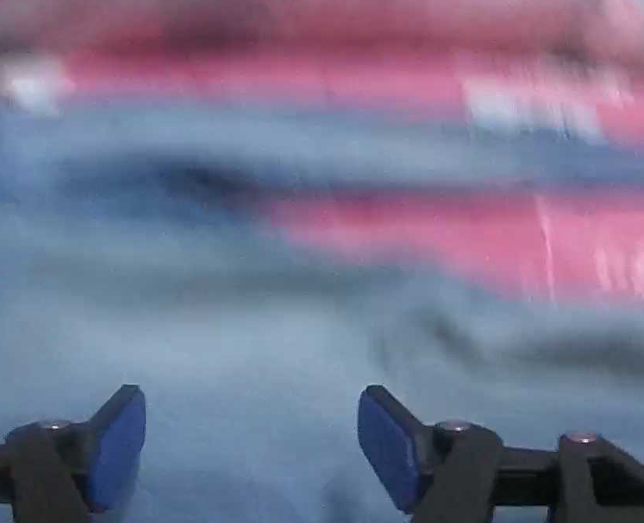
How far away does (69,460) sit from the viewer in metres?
0.09

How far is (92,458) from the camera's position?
0.09 m

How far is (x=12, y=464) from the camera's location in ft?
0.26

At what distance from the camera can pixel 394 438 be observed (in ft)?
0.38

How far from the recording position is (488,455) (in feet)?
0.30
